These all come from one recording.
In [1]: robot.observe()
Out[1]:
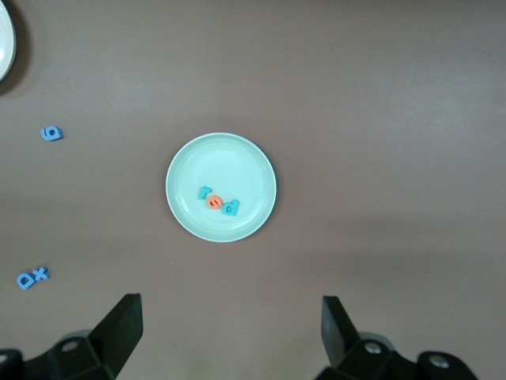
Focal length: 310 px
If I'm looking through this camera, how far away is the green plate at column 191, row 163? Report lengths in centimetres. Around 55.8 cm.
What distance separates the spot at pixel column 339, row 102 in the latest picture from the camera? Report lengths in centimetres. Around 54.6 cm.
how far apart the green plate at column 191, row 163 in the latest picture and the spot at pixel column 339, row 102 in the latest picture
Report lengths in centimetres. Around 28.8 cm.
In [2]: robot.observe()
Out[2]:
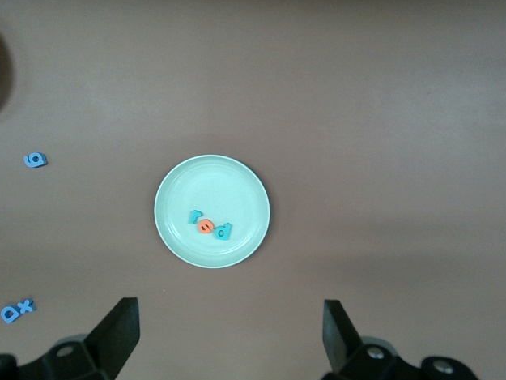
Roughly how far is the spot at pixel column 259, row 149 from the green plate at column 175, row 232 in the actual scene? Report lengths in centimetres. Around 20.9 cm.
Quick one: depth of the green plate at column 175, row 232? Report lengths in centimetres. Around 56.0 cm.
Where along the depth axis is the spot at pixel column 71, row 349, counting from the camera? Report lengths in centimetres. Around 10.6 cm.
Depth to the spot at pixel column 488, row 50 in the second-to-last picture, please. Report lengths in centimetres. Around 52.8 cm.
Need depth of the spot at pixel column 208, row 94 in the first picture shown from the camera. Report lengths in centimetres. Around 54.8 cm.
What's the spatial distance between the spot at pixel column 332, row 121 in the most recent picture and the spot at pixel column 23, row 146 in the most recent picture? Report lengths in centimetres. Around 54.9 cm.
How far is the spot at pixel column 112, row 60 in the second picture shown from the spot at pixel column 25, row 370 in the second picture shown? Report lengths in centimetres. Around 54.1 cm.
